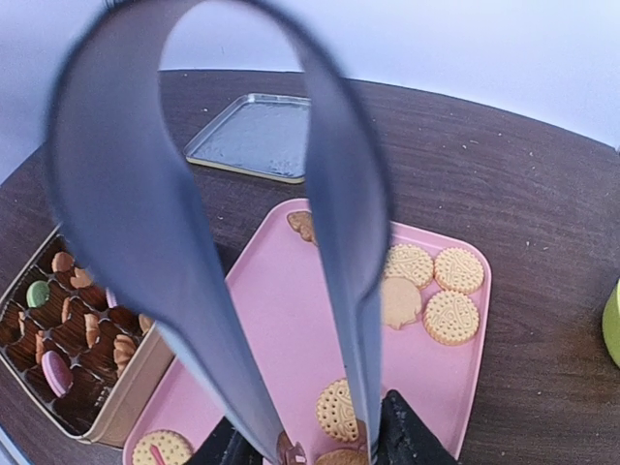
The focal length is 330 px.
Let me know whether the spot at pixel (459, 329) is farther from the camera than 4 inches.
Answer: Yes.
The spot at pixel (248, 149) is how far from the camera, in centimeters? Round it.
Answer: Around 42 centimeters.
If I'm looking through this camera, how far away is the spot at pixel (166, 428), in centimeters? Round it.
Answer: Around 20 centimeters.
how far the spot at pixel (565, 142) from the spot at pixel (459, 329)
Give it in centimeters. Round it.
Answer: Around 43 centimeters.
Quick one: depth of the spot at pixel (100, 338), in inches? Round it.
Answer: Around 8 inches.
